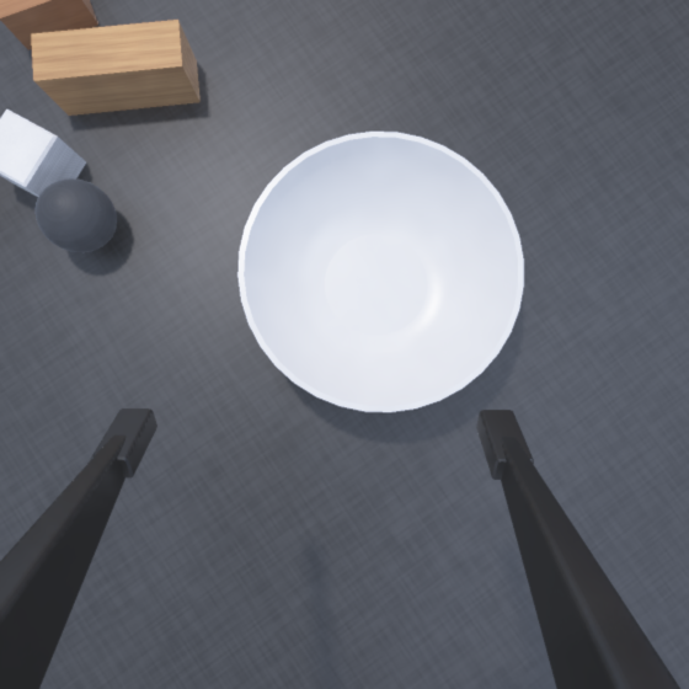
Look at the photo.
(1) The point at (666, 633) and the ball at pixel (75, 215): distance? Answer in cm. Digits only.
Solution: 42.3
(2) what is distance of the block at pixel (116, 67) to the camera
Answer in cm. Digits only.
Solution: 28.4
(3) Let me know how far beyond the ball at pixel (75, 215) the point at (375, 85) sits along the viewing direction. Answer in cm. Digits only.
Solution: 5.0
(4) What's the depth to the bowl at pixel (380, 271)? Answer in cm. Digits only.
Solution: 30.6
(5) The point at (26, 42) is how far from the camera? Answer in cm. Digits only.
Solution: 31.7
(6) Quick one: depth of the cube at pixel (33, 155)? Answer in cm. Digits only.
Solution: 28.0
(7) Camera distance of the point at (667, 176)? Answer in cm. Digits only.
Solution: 31.7
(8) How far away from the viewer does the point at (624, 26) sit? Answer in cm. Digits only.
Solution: 32.6
